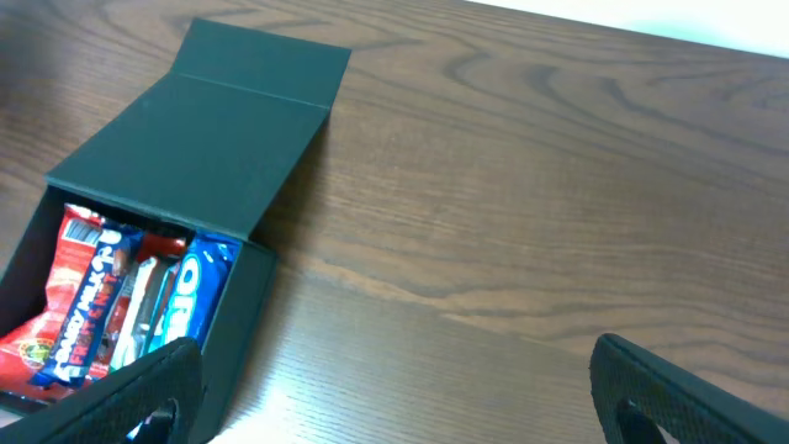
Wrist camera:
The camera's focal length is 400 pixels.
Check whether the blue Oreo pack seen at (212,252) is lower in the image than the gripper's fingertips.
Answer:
no
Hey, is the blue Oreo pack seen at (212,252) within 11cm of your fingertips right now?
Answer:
no
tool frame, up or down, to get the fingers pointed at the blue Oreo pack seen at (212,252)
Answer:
down
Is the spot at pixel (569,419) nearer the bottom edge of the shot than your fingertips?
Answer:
yes
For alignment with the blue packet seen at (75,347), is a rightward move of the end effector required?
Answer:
no
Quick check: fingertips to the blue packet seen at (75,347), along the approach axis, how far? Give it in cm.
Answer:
17.5cm
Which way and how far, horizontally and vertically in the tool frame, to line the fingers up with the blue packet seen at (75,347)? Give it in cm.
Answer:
left: 25.7cm / down: 15.6cm
